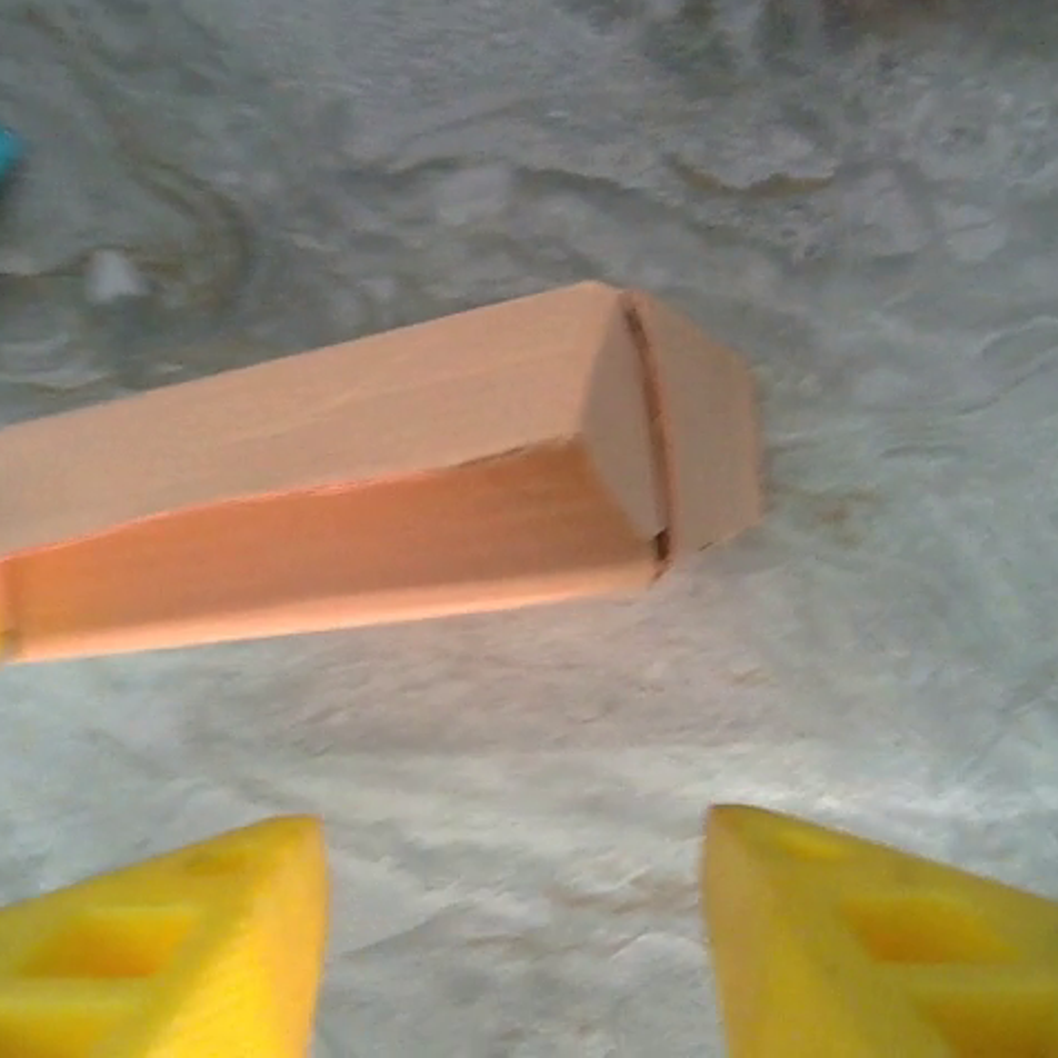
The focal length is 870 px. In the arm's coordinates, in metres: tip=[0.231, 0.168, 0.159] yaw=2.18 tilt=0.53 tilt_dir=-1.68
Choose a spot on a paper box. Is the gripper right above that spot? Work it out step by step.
Paper box: pixel (345, 470)
Spot straight below the gripper: (737, 604)
Error right in the picture ≈ -0.029 m
Error up in the picture ≈ 0.041 m
Picture right, in the arm's axes = (cos(yaw), sin(yaw)) = (cos(2.18), sin(2.18)) = (-0.572, 0.820)
Picture up, in the arm's axes = (-sin(yaw), cos(yaw)) = (-0.820, -0.572)
Move = error right × picture right + error up × picture up = -0.029 × (-0.572, 0.820) + 0.041 × (-0.820, -0.572) = (-0.017, -0.047) m
New position = tip + move = (0.231, 0.168) + (-0.017, -0.047) = (0.214, 0.121) m
Length of the move = √((-0.017)² + (-0.047)²) = 0.050 m
Lined up (within 0.02 m)? 0.050 ≥ 0.02, so no
